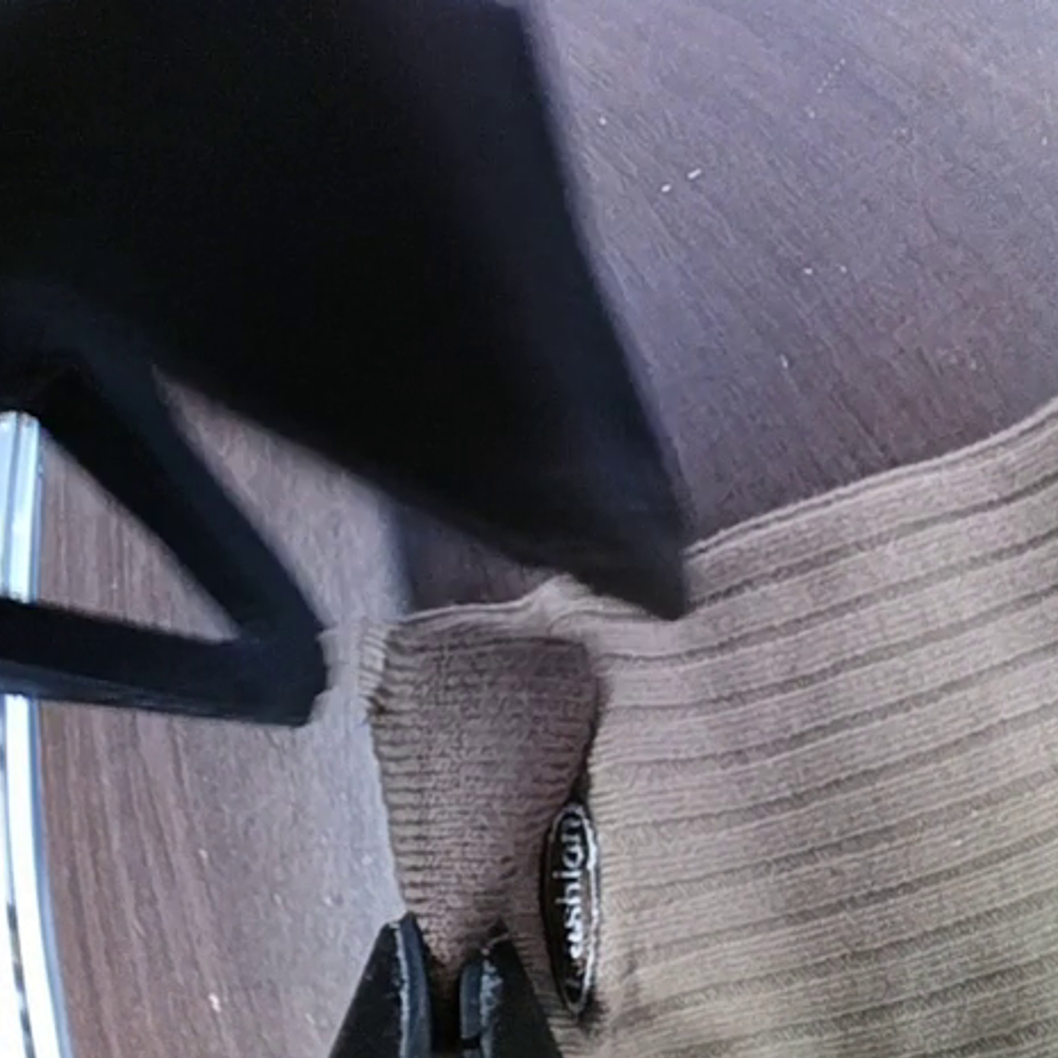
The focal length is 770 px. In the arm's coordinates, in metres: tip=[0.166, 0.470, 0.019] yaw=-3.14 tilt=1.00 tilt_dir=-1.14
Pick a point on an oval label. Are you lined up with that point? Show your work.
Oval label: at (572, 854)
Going straight down, the gripper lands at: (474, 950)
Error right in the image ≈ 0.017 m
Error up in the image ≈ 0.013 m
Image right, in the arm's axes = (cos(yaw), sin(yaw)) = (cos(-3.14), sin(-3.14)) = (-1.000, -0.002)
Image up, in the arm's axes = (-sin(yaw), cos(yaw)) = (0.002, -1.000)
Move = error right × image right + error up × image up = 0.017 × (-1.000, -0.002) + 0.013 × (0.002, -1.000) = (-0.017, -0.013) m
Goal = tip + move = (0.166, 0.470) + (-0.017, -0.013) = (0.149, 0.457) m
Distance to move = √((-0.017)² + (-0.013)²) = 0.021 m
Lined up (within 0.02 m)? 0.021 ≥ 0.02, so no
